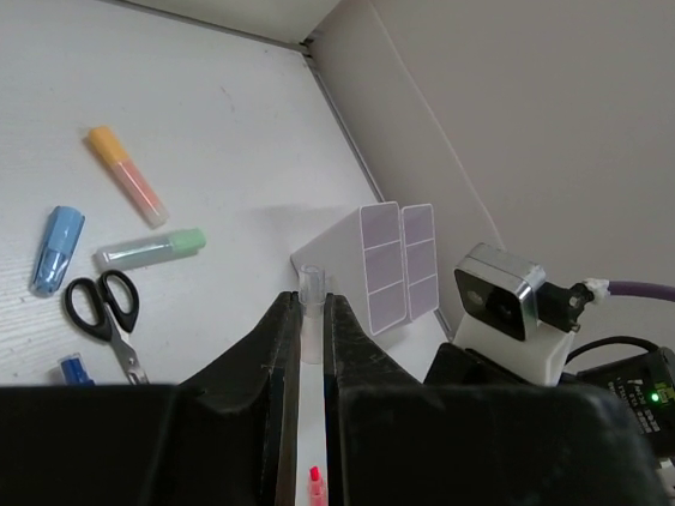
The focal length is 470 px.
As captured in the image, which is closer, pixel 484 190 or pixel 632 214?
pixel 632 214

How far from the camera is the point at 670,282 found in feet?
2.311

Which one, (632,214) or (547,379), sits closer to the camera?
(547,379)

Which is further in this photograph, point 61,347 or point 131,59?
point 131,59

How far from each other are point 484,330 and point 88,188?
403 millimetres

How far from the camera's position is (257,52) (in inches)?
31.33

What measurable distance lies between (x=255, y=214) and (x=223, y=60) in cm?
27.1

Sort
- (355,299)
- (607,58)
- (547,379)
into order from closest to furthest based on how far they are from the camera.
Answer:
(547,379)
(355,299)
(607,58)

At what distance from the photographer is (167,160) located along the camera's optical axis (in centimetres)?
55.3

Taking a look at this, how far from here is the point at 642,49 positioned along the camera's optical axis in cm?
66.5

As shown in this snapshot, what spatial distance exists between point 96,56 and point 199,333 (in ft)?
1.138

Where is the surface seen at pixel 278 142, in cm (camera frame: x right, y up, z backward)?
(-9.2, 17.3, -73.2)

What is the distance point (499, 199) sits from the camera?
32.35 inches

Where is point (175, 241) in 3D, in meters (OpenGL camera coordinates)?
(-0.172, 0.012, -0.495)

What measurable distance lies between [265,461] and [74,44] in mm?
609

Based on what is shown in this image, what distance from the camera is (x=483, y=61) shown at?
78.9 cm

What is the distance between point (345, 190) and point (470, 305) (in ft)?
1.871

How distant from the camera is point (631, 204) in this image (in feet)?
2.335

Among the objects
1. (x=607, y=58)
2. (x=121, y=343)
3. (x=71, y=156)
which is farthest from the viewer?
(x=607, y=58)

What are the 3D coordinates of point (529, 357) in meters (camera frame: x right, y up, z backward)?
(0.099, -0.054, -0.243)

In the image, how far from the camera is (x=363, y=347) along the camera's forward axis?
9.7cm

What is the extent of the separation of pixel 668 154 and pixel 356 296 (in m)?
0.505

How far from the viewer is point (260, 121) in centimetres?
72.1
